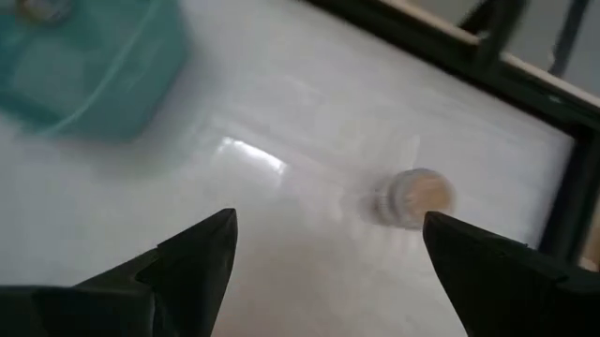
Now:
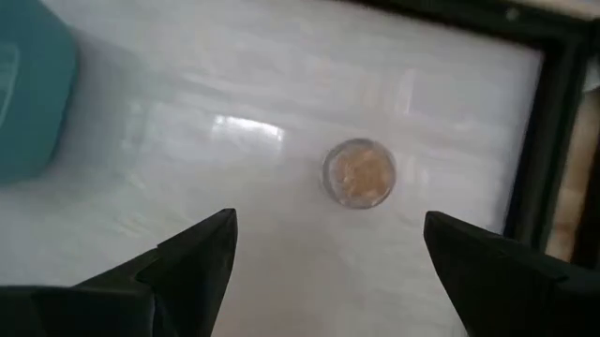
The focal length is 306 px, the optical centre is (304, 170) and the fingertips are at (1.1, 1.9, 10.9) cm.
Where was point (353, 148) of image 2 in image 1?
[423, 174]
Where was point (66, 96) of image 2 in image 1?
[167, 82]
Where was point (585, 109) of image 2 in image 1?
out of view
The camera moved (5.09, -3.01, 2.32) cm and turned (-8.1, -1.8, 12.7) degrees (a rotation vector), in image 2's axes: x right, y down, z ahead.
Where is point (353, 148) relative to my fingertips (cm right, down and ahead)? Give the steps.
Same point in image 1: (423, 174)
Lens distortion: small
Without the rotation = (423, 174) rotated by (8.1, 1.8, -12.7) degrees = (429, 102)
Parallax in x = 429 − 353 = 76 px
Pixels from centre = 429 − 304 = 125 px
Depth = (focal length × move right − pixels from centre × move ahead) ÷ parallax = (306 × 5.09 − 125 × 2.32) ÷ 76 = (1557.54 − 290) ÷ 76 = 1267.54 ÷ 76 = 16.7 cm
Right of the camera = (x − centre x) × depth ÷ focal length = (353 − 304) × 16.7 ÷ 306 = 2.7 cm
Down from the camera = (y − centre y) × depth ÷ focal length = (148 − 170) × 16.7 ÷ 306 = -1.2 cm
From the fingertips = (right, down, depth) − fingertips = (2.7, -1.2, 16.7) − (1.1, 1.9, 10.9) = (1.6, -3.1, 5.8) cm
Between the fingers? no
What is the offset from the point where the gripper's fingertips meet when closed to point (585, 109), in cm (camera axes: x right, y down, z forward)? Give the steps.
Same point in image 1: out of view, so can't triangulate
Estimated depth ≈ 21.7 cm
Right of the camera ≈ 20.2 cm
Down from the camera ≈ -4.4 cm
From the fingertips = (right, down, depth) − fingertips = (20.2, -4.4, 21.7) − (1.1, 1.9, 10.9) = (19.1, -6.3, 10.8) cm
Between the fingers? no
